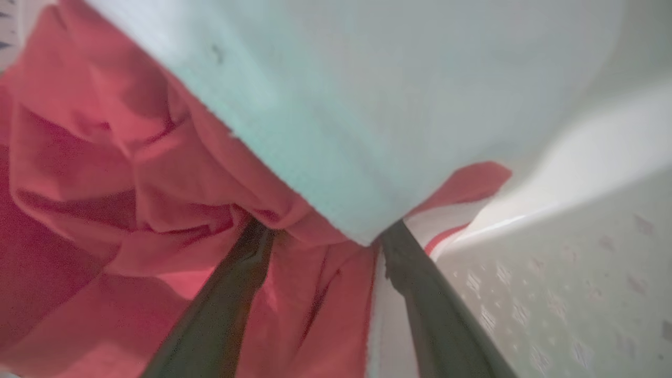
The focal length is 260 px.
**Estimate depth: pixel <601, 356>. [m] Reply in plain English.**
From the lens, pixel <601, 356> is about 0.083 m away.

